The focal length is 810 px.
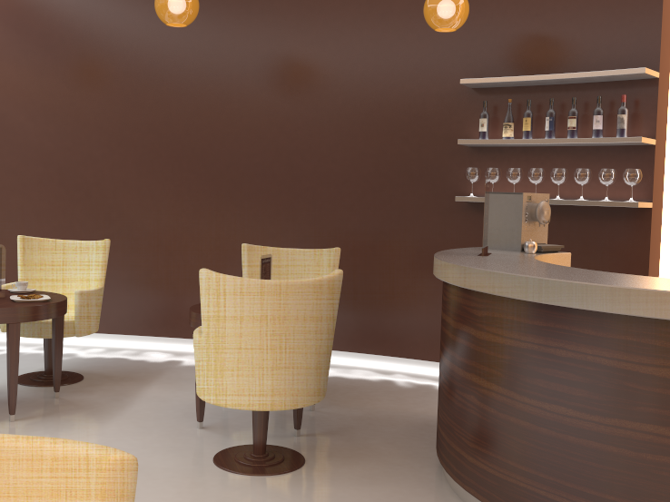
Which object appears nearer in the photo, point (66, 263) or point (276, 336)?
point (276, 336)

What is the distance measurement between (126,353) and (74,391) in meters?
1.32

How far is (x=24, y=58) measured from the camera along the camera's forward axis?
6.95 metres

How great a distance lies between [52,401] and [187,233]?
2.16 meters

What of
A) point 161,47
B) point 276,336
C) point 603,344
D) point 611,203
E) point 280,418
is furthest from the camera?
point 161,47

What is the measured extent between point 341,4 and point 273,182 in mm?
1567

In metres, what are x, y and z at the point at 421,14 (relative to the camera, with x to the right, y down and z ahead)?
(0.68, -1.85, 6.31)

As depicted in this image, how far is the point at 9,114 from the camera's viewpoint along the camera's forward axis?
699cm

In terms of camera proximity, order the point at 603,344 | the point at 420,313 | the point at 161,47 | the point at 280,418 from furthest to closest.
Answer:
the point at 161,47 > the point at 420,313 > the point at 280,418 > the point at 603,344

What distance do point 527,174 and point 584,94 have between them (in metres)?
0.69

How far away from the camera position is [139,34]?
6.86 meters

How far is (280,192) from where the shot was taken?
22.2ft

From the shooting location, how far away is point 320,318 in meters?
3.92

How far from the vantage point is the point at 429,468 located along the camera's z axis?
4.19 metres

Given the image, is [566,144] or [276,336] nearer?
[276,336]

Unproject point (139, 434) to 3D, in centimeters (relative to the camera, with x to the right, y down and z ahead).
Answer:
(-111, 104, 456)

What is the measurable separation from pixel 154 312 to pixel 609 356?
4.78 m

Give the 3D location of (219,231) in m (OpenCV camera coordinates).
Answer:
(-0.99, -0.16, 6.88)

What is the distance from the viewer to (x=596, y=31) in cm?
567

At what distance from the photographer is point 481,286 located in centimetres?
344

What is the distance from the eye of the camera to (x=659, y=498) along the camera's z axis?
290 centimetres

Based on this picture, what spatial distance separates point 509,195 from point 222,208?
9.59 feet

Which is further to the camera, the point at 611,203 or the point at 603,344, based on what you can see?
the point at 611,203
